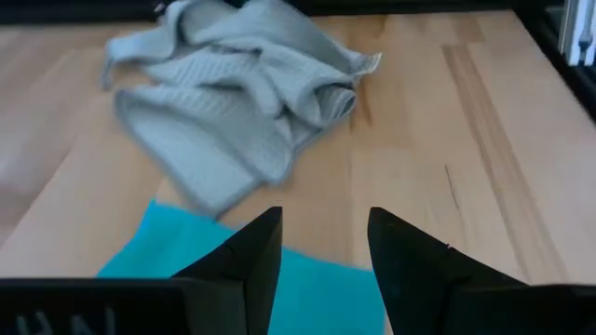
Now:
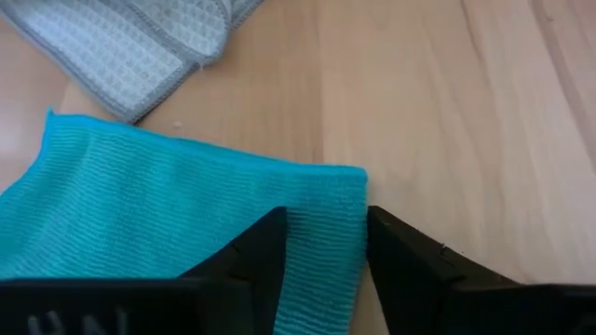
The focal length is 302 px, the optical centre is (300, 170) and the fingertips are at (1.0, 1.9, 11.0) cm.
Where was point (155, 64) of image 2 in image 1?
[232, 177]
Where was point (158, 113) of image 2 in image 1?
[232, 214]
